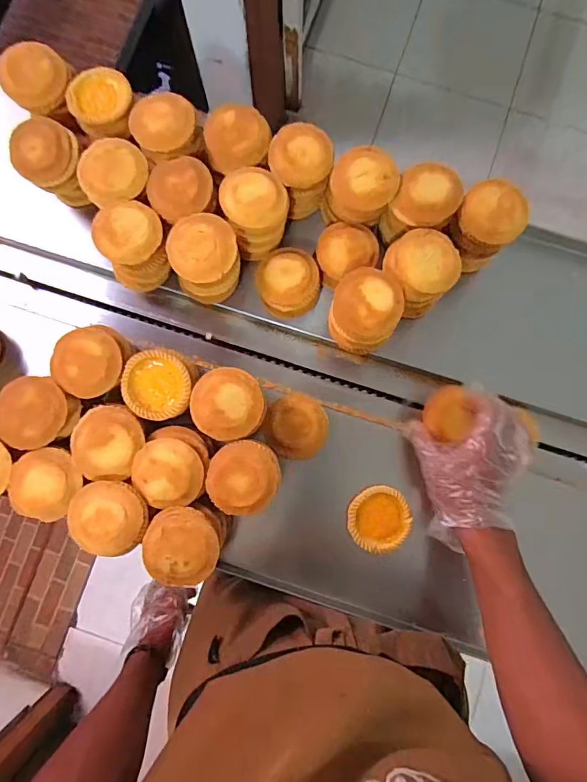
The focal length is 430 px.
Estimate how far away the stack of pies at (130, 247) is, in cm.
49.6
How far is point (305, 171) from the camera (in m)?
0.471
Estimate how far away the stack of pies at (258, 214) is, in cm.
50.0
